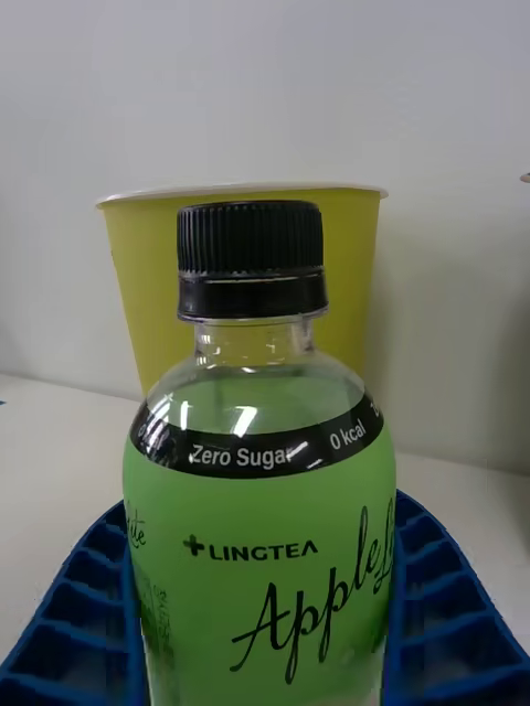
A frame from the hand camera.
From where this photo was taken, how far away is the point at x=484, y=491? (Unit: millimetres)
340 millimetres
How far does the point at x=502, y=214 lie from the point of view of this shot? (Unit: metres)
0.324 metres
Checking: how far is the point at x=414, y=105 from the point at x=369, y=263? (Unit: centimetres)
14.3 centimetres
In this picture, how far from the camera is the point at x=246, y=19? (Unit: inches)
14.7 inches
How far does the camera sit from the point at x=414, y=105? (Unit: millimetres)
332 millimetres
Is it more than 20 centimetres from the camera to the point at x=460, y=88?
yes
